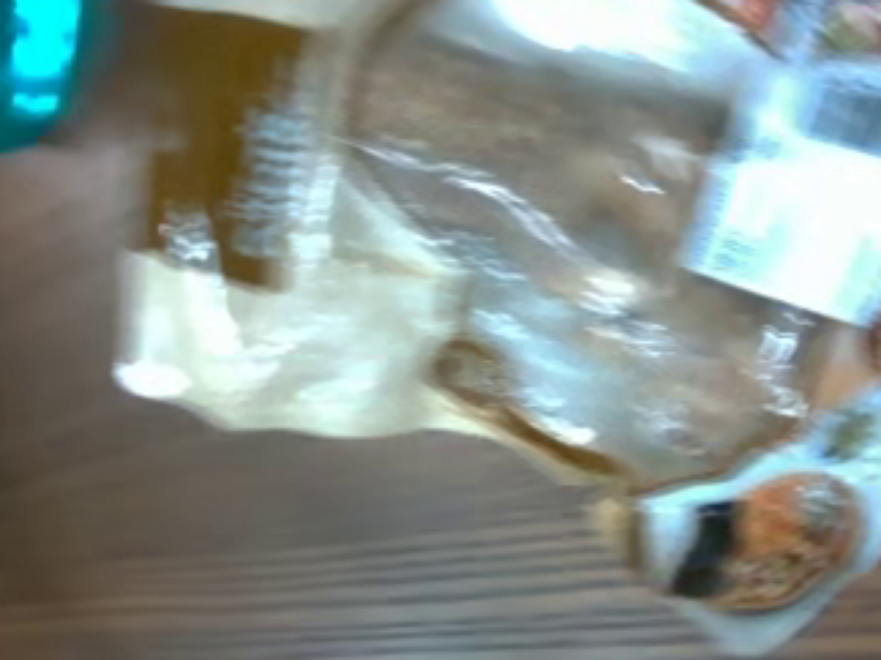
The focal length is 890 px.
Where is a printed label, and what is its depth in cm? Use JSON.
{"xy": [846, 132], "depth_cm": 18.0}
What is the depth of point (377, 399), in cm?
25.1
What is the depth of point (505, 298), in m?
0.222
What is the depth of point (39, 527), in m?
0.360
